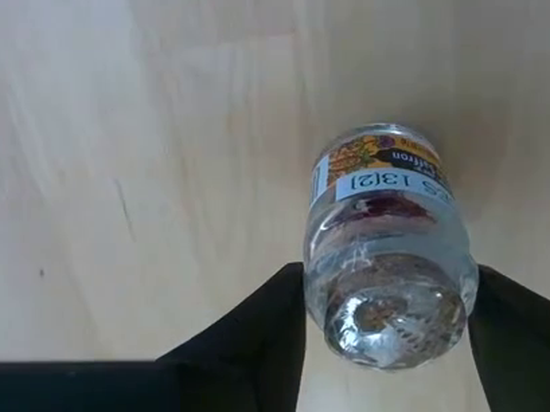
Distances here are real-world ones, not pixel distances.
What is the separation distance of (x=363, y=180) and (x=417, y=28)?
5.5 centimetres

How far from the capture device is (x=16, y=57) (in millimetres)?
139

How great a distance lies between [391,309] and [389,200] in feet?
0.075

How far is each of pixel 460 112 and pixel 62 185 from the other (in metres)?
0.129

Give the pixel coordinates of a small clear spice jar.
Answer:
(386, 266)

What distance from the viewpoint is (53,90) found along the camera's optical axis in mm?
141

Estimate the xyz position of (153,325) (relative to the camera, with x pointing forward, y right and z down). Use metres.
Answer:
(0.167, -0.044, 0.044)

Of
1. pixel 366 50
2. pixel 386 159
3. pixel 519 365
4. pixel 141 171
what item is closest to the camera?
pixel 519 365

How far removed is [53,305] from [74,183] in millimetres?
50

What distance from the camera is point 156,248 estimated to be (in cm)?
15.6

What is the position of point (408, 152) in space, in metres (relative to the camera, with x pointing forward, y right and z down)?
(0.106, 0.033, -0.013)

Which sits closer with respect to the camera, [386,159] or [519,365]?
[519,365]

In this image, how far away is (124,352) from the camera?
0.173 m

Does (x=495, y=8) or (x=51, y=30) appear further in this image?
(x=51, y=30)

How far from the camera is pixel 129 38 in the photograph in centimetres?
13.2

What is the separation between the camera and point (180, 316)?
164 millimetres

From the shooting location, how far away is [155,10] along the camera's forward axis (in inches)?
5.06

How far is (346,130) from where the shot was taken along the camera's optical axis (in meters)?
0.126
